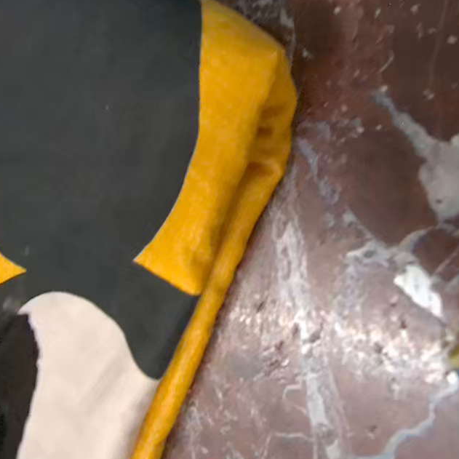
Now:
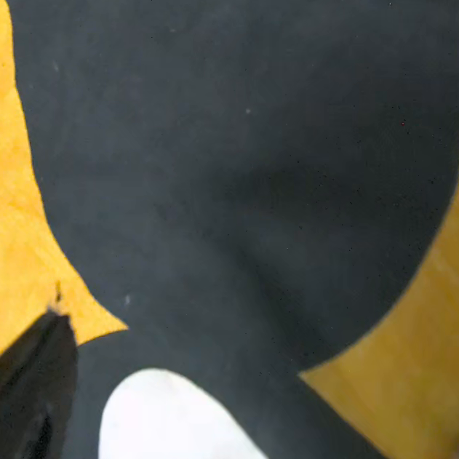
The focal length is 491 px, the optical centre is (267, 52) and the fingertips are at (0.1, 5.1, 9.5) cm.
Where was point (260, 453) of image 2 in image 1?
[111, 319]
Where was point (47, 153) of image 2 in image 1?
out of view
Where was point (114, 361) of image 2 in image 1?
[16, 296]
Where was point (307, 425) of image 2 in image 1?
[137, 287]
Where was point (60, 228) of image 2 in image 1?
out of view
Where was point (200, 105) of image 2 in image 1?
[81, 109]
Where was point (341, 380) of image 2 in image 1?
[153, 252]
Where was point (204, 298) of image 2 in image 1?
[79, 235]
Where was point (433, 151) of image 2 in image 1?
[188, 118]
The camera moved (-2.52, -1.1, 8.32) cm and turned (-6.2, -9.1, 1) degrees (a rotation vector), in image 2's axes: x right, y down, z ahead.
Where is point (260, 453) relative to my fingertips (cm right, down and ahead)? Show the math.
Match in image 1: (111, 319)
Lens distortion: small
Without the rotation = (111, 319) rotated by (6.2, 9.1, -1) degrees = (203, 248)
Disparity in y = 248 - 453 = -205 px
Pixels from centre = 248 - 52 = 196 px
Depth = (focal length * move down - pixels from centre * move ahead) / disparity = (491 * (-1.1) - 196 * 8.32) / (-205) = (-540.1 - 1630.72) / (-205) = -2170.82 / (-205) = 10.6 cm
Right of the camera ≈ -0.1 cm
Down from the camera ≈ 8.1 cm
Offset = (right, down, depth) - fingertips = (-0.1, 8.1, 10.6) - (0.1, 5.1, 9.5) = (-0.2, 3.0, 1.1) cm
Would the fingertips close on that exact spot? no
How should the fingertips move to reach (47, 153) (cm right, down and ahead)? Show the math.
Match in image 1: out of view, so can't triangulate
Depth by eye ≈ 15.1 cm
Right of the camera ≈ -6.8 cm
Down from the camera ≈ 2.9 cm
Offset = (right, down, depth) - fingertips = (-6.8, 2.9, 15.1) - (0.1, 5.1, 9.5) = (-6.9, -2.2, 5.6) cm
Would the fingertips close on that exact spot? no
